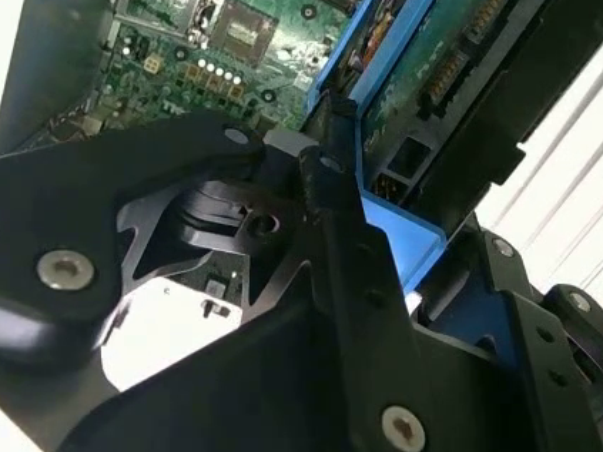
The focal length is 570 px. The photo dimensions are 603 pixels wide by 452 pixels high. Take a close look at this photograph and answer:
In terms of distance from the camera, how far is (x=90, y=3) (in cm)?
37.7

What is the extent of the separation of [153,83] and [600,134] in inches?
14.79

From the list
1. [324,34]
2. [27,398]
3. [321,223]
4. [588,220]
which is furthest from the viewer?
[588,220]

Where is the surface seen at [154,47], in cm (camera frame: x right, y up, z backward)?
(-11.4, 13.9, -43.9)

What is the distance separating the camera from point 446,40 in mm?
118

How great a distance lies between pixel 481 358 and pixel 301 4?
367mm

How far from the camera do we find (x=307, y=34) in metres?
0.421

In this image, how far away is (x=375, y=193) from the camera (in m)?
0.134

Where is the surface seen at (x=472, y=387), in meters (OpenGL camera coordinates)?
(0.027, -0.025, -0.088)

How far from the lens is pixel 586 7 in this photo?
103 millimetres

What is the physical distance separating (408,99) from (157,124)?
0.056 m

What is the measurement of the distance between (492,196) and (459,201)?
398 millimetres

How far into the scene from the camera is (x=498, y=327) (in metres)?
0.102

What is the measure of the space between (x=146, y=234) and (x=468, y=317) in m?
0.065

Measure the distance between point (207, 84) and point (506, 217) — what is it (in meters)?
0.292

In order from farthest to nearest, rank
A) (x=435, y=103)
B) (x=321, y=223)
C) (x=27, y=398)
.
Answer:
(x=435, y=103), (x=321, y=223), (x=27, y=398)

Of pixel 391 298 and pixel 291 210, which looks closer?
pixel 391 298

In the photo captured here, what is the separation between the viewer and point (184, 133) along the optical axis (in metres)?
0.107

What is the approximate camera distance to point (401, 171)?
0.130m

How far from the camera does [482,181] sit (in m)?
0.125

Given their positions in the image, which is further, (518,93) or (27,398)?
(518,93)

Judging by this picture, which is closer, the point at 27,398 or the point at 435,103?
the point at 27,398

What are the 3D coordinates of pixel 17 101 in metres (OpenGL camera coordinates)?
(-0.168, 0.074, -0.344)
